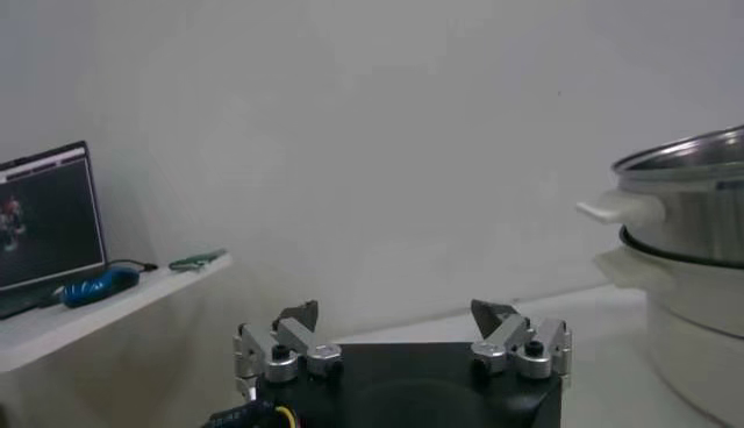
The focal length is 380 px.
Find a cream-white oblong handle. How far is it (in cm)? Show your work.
Location: (621, 207)
Edges: (577, 204), (664, 211)
Size in the image = √((664 - 577)² + (211 - 204)²) = 87 px
Real size ≈ 7.5 cm
Distance = focal length × real size / size in the image = 380 × 7.5 / 87 = 32.8 cm
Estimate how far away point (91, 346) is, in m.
0.854
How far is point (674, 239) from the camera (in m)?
0.295
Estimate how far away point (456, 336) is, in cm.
58.3
